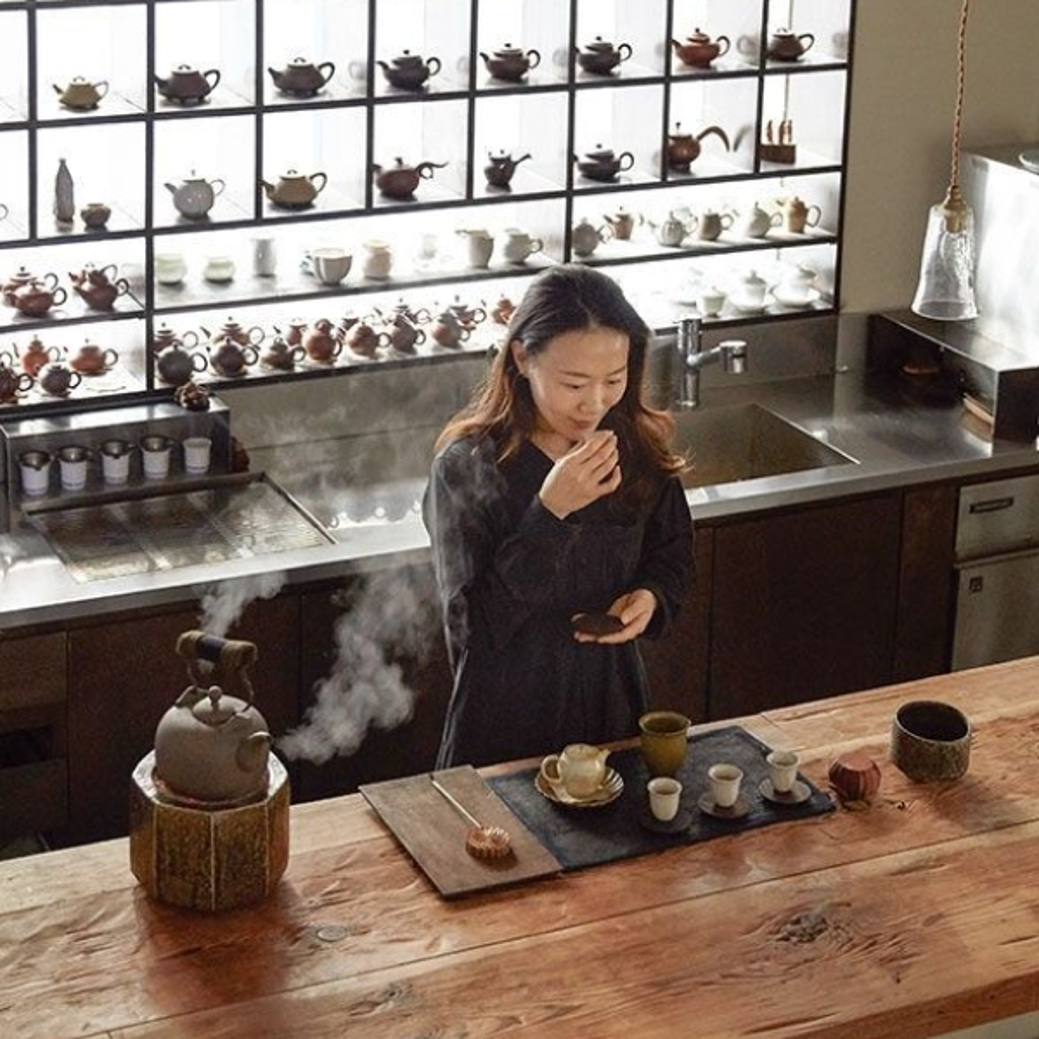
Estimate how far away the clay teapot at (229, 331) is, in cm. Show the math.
Endpoints: (200, 330), (265, 334)
Actual size ≈ 16.1 cm
Size in the image = sqrt((265 - 200)^2 + (334 - 330)^2) = 65 px
Focal length ≈ 2210 px
Distance from the camera = focal length * actual size / size in the image = 2210 * 16.1 / 65 = 547.4 cm
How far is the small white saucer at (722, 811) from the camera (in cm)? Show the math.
Endpoints: (698, 806), (749, 807)
Actual size ≈ 8.6 cm
Size in the image = sqrt((749 - 698)^2 + (807 - 806)^2) = 51 px
Distance from the camera = focal length * actual size / size in the image = 2210 * 8.6 / 51 = 372.7 cm
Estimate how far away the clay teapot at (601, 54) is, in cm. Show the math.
Endpoints: (578, 55), (632, 54)
Actual size ≈ 13.8 cm
Size in the image = sqrt((632 - 578)^2 + (55 - 54)^2) = 54 px
Distance from the camera = focal length * actual size / size in the image = 2210 * 13.8 / 54 = 564.8 cm
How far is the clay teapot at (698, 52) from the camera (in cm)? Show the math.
Endpoints: (672, 46), (730, 46)
Actual size ≈ 15.0 cm
Size in the image = 730 - 672 = 58 px
Distance from the camera = focal length * actual size / size in the image = 2210 * 15.0 / 58 = 571.6 cm
